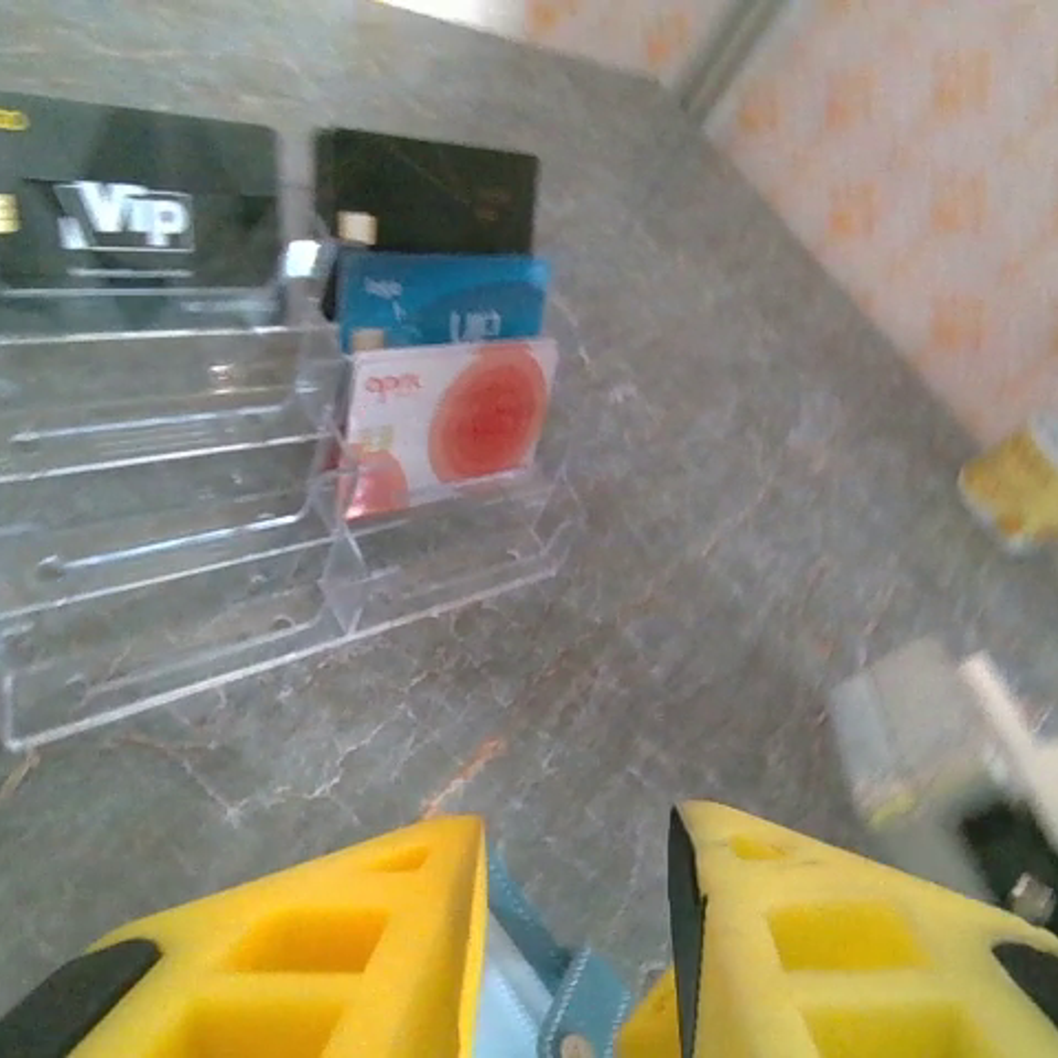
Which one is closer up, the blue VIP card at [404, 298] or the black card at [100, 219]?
The black card
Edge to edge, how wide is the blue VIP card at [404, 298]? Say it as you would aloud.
Three centimetres
